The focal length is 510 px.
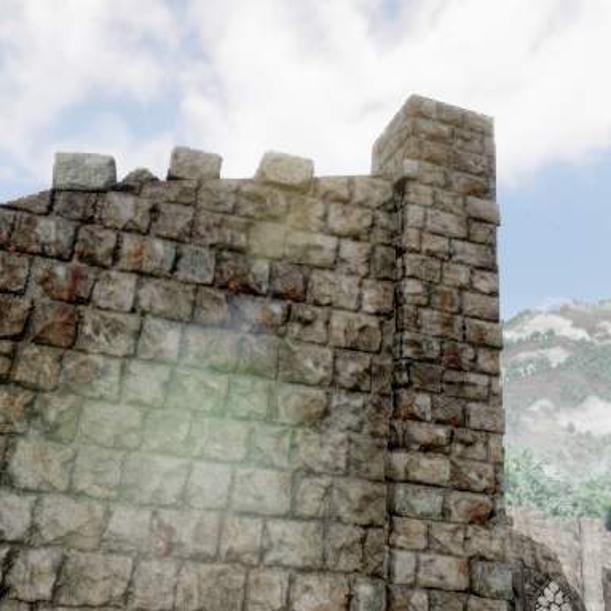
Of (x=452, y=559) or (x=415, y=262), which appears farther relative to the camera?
(x=415, y=262)

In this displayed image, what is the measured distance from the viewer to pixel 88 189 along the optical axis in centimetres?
565

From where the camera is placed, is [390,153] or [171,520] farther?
[390,153]

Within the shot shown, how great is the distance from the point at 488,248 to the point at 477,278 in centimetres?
47

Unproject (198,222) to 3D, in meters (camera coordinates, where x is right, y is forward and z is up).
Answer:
(-1.29, 5.99, 1.01)

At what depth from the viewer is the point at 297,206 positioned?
644 cm

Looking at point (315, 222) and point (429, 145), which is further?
point (429, 145)

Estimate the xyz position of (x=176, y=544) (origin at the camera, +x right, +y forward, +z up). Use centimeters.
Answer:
(-131, 515, -240)

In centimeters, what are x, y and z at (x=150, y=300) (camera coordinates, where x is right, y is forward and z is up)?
(-175, 561, 6)

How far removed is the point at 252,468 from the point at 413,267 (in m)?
3.04

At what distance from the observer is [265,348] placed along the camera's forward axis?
590 cm

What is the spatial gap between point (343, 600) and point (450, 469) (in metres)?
1.79

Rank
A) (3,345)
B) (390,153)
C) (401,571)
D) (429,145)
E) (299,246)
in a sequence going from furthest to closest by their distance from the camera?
(390,153), (429,145), (299,246), (401,571), (3,345)

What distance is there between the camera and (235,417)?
5.62 meters

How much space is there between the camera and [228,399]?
5641 mm

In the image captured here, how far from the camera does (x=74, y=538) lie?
4.87 metres

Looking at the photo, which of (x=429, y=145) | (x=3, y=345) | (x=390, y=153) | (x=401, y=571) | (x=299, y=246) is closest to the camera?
(x=3, y=345)

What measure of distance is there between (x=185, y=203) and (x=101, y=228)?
1037mm

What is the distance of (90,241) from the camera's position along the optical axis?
5548 mm

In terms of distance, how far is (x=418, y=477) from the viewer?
5774 mm

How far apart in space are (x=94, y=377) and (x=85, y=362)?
0.61ft

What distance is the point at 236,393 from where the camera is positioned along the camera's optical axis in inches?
224

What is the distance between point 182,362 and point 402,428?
2.55m
